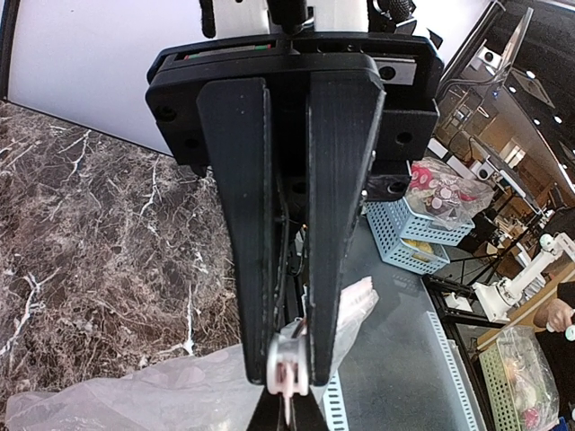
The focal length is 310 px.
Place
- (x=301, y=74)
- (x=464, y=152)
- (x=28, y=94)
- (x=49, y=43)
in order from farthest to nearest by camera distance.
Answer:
(x=464, y=152) > (x=28, y=94) > (x=49, y=43) > (x=301, y=74)

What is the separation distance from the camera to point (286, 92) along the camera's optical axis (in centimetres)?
8.3

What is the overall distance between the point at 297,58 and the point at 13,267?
435 millimetres

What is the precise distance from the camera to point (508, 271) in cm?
290.8

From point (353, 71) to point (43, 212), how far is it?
1.619ft

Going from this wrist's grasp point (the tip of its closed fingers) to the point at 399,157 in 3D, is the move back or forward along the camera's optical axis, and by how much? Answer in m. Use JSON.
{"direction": "forward", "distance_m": 0.022}

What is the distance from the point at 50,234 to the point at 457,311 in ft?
3.073

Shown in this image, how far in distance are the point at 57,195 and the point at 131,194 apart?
138 millimetres

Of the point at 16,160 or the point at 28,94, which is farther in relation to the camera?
the point at 28,94

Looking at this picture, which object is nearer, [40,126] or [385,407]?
[385,407]

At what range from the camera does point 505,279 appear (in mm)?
794

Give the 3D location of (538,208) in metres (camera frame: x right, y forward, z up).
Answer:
(0.557, 0.501, 0.017)

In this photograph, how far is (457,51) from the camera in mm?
583

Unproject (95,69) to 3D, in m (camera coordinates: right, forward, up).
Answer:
(-0.409, 0.546, 0.326)

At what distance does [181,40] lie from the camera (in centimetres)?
54.1

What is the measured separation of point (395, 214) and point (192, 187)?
479mm

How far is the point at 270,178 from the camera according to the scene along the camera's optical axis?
0.241ft

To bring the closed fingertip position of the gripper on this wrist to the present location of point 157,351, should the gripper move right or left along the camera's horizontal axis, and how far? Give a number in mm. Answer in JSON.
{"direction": "left", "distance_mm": 156}

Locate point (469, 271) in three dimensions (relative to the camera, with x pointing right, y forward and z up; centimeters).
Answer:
(195.9, 274.4, -56.8)

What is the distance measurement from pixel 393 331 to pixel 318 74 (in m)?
0.619

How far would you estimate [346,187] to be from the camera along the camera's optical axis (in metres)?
0.070

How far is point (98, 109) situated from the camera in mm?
606

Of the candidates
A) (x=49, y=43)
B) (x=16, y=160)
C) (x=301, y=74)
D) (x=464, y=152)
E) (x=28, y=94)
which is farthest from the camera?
(x=464, y=152)

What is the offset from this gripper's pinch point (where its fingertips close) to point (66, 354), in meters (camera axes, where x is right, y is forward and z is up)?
(-0.249, 0.181, -0.105)

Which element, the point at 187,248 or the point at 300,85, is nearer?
the point at 300,85

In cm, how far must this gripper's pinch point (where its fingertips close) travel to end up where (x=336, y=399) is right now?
39.3

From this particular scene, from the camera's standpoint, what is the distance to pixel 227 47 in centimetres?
9.1
